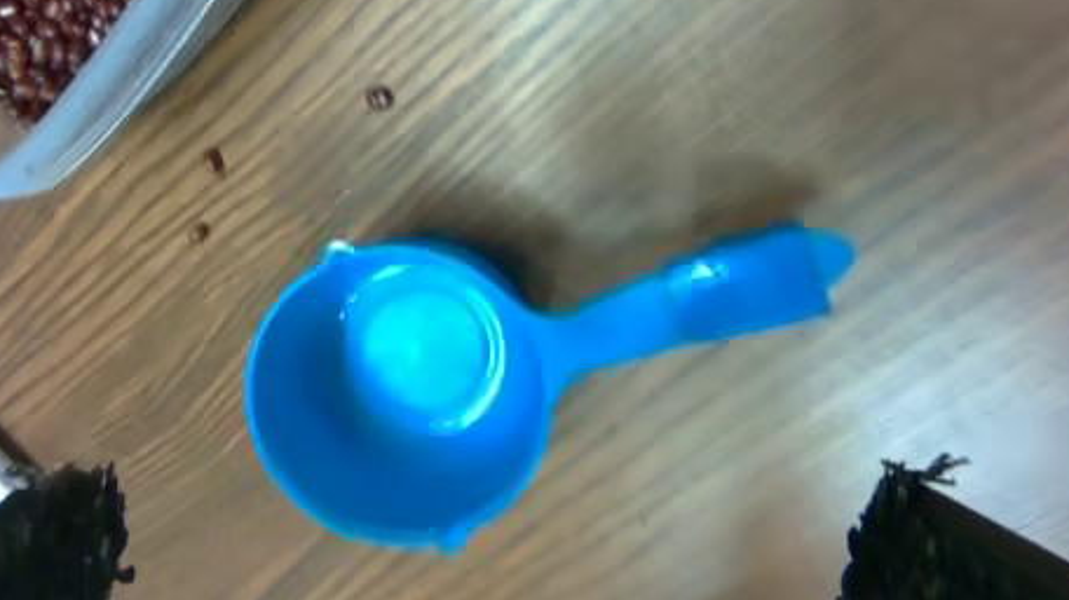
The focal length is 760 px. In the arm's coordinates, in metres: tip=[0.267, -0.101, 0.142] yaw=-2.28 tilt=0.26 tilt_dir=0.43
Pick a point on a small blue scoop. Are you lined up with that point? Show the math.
Small blue scoop: pixel (413, 373)
Going straight down, the gripper lands at: (617, 194)
Error right in the picture ≈ -0.068 m
Error up in the picture ≈ -0.070 m
Picture right, in the arm's axes = (cos(yaw), sin(yaw)) = (cos(-2.28), sin(-2.28)) = (-0.651, -0.759)
Picture up, in the arm's axes = (-sin(yaw), cos(yaw)) = (0.759, -0.651)
Move = error right · picture right + error up · picture up = -0.068 · (-0.651, -0.759) + (-0.070) · (0.759, -0.651) = (-0.009, 0.097) m
New position = tip + move = (0.267, -0.101) + (-0.009, 0.097) = (0.258, -0.004) m
Distance to move = √((-0.009)² + 0.097²) = 0.097 m
Lined up (within 0.02 m)? 0.097 ≥ 0.02, so no
